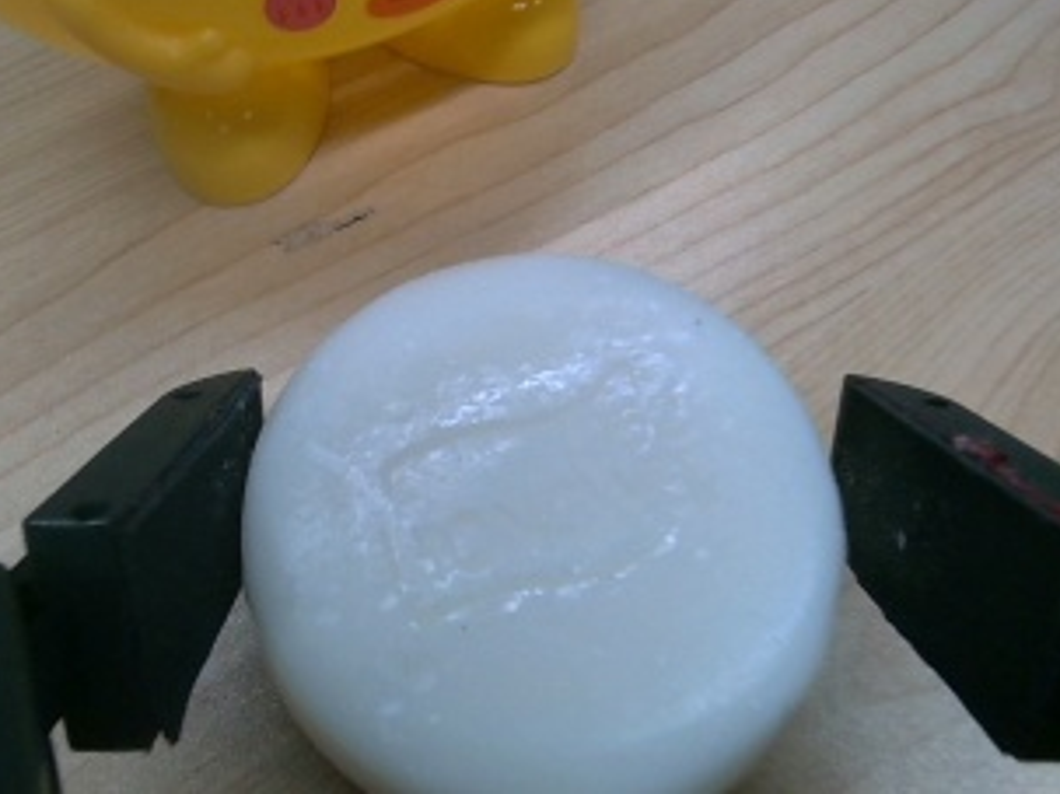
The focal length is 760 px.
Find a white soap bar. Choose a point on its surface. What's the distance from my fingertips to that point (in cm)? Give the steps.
Where the fingertips would meet: at (541, 418), depth ≈ 11.2 cm
White soap bar: at (547, 526), depth ≈ 7.2 cm
Forward = object depth − fingertip depth = 7.2 − 11.2 = -4.0 cm
Right of the fingertips ≈ -0.3 cm
Down from the fingertips ≈ 0.8 cm
Distance = √(forward² + right² + down²) = √((-4.0)² + (-0.3)² + 0.8²) = 4.1 cm
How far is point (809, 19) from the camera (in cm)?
16.1
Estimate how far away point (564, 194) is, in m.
0.141
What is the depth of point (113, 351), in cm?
12.7
